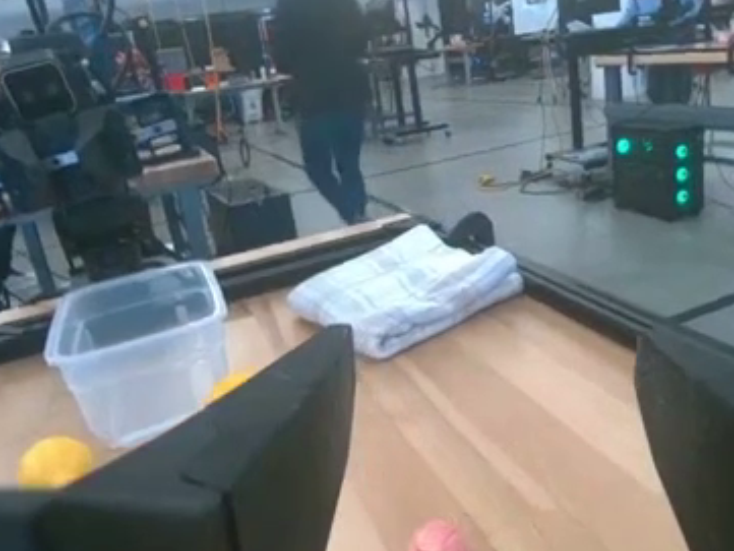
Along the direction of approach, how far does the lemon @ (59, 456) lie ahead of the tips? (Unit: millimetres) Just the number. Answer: 247
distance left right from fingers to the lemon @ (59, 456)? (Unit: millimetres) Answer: left 252
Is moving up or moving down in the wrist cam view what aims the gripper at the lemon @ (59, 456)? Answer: down
